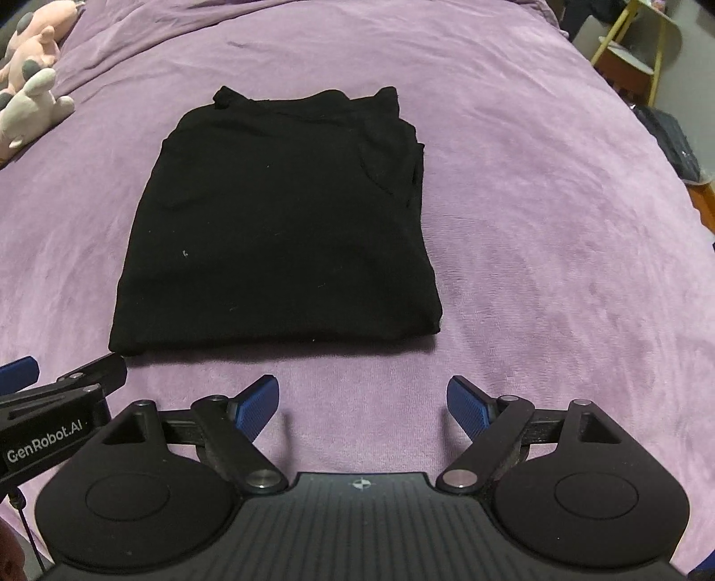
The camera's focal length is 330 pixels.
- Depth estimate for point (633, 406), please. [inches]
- 6.4 in
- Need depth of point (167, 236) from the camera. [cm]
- 20.1 cm
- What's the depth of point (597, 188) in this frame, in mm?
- 246 mm
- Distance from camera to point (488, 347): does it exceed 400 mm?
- No
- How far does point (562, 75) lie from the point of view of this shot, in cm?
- 34.8 cm
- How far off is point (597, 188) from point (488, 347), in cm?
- 20.8 cm
